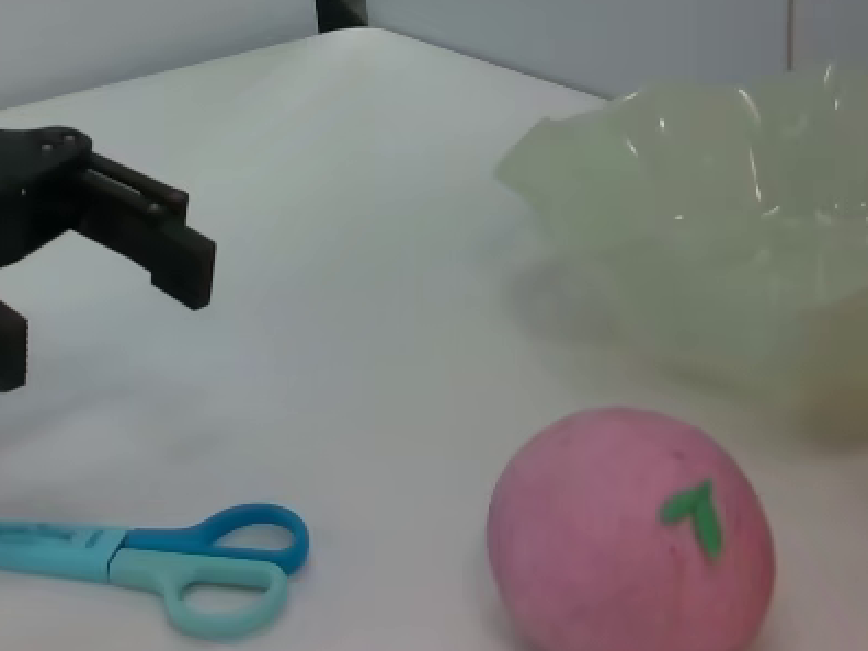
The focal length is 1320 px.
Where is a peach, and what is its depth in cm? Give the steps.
Location: (630, 542)
Edge pixels: (487, 545), (772, 545)
Apparent size = 772 − 487 = 285 px
Real size ≈ 6.5 cm
Distance = focal length × real size / apparent size = 1320 × 6.5 / 285 = 30.1 cm
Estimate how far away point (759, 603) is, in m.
0.308
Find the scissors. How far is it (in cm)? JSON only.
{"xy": [128, 553], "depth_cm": 38.5}
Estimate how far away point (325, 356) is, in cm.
49.8
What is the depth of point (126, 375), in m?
0.502
